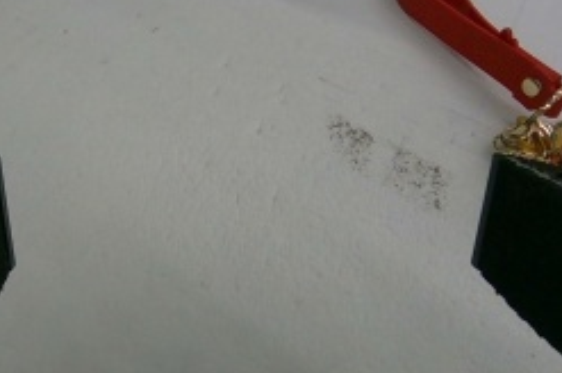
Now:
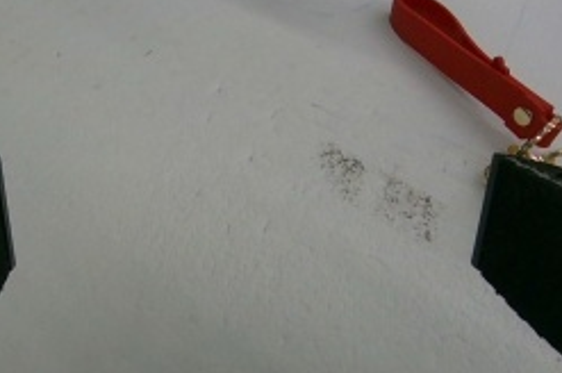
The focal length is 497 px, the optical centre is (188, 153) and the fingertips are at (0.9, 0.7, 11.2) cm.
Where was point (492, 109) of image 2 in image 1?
[500, 81]
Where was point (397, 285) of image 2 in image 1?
[407, 252]
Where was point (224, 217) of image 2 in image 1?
[233, 187]
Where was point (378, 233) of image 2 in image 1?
[388, 201]
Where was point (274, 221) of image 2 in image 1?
[283, 191]
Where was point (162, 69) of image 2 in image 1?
[169, 45]
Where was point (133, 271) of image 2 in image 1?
[143, 239]
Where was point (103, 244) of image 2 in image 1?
[113, 213]
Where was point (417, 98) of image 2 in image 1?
[425, 72]
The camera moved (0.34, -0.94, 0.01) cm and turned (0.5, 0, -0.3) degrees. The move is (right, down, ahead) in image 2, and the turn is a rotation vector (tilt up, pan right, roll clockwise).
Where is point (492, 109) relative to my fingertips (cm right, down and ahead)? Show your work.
In image 1: (500, 81)
Lens distortion: small
Corrected for the turn = (500, 81) rotated by (-0.5, 0, 0.3) degrees = (500, 87)
Disparity in y = 87 - 109 = -22 px
Pixels from centre = 87 - 153 = -66 px
Depth = (focal length · move down - pixels from centre · move ahead) / disparity = (497 · (-0.94) - (-66) · 0.01) / (-22) = (-467.18 - (-0.66)) / (-22) = -466.52 / (-22) = 21.2 cm
Right of the camera = (x - centre x) · depth / focal length = (492 - 188) · 21.2 / 497 = 13.0 cm
Down from the camera = (y - centre y) · depth / focal length = (109 - 153) · 21.2 / 497 = -1.9 cm
From the fingertips = (right, down, depth) - fingertips = (13.0, -1.9, 21.2) - (0.9, 0.7, 11.2) = (12.1, -2.6, 10.0) cm
If I closed now, would that point be between the fingertips? no
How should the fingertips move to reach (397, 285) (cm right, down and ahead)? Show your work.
In image 1: (407, 252)
Lens distortion: small
Corrected for the turn = (407, 252) rotated by (-0.5, 0, 0.3) degrees = (407, 258)
Disparity in y = 258 - 285 = -27 px
Pixels from centre = 258 - 153 = 105 px
Depth = (focal length · move down - pixels from centre · move ahead) / disparity = (497 · (-0.94) - 105 · 0.01) / (-27) = (-467.18 - 1.05) / (-27) = -468.23 / (-27) = 17.3 cm
Right of the camera = (x - centre x) · depth / focal length = (397 - 188) · 17.3 / 497 = 7.3 cm
Down from the camera = (y - centre y) · depth / focal length = (285 - 153) · 17.3 / 497 = 4.6 cm
From the fingertips = (right, down, depth) - fingertips = (7.3, 4.6, 17.3) - (0.9, 0.7, 11.2) = (6.4, 3.9, 6.1) cm
If I closed now, would that point be between the fingertips? no
